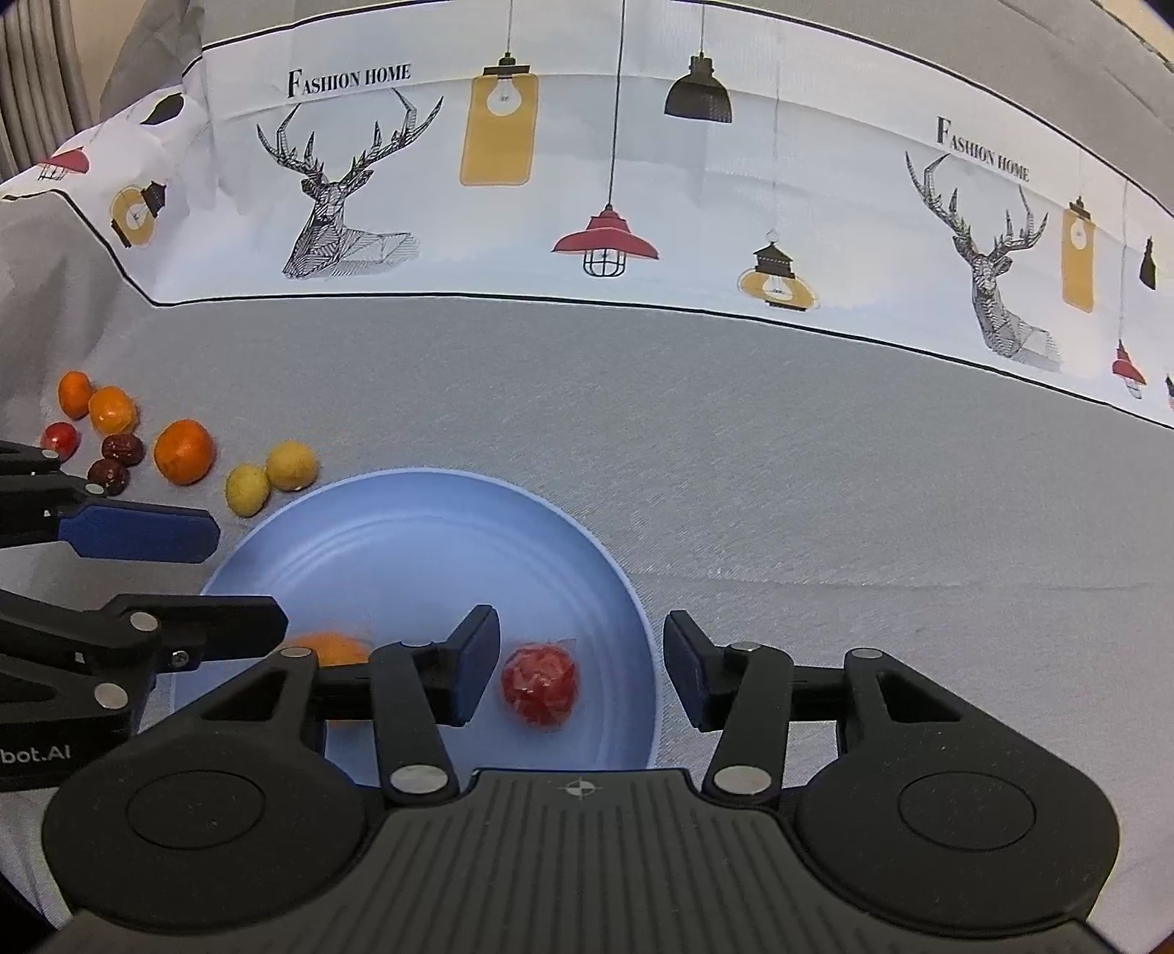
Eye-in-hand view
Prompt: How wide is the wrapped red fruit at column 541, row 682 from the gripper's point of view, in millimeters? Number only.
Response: 29

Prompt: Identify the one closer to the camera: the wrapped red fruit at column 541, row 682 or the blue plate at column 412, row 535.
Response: wrapped red fruit

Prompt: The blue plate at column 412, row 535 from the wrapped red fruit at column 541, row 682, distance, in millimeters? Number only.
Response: 97

